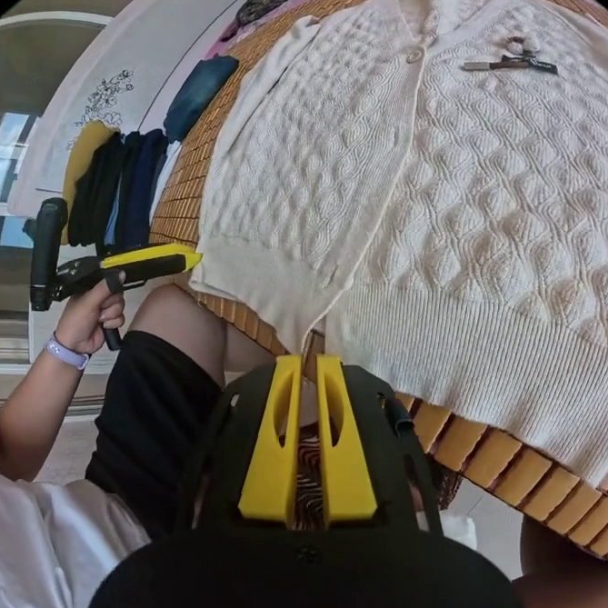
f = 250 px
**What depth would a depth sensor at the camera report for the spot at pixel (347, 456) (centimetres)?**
6.3 centimetres.

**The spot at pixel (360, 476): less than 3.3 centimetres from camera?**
No.

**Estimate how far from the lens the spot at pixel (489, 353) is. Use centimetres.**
11.5 centimetres.

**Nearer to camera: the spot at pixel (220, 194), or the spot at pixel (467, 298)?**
The spot at pixel (467, 298).

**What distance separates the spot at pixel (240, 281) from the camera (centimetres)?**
27.4 centimetres.

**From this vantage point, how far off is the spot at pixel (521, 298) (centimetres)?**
10.8 centimetres.

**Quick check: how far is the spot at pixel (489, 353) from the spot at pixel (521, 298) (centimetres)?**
3.6 centimetres.

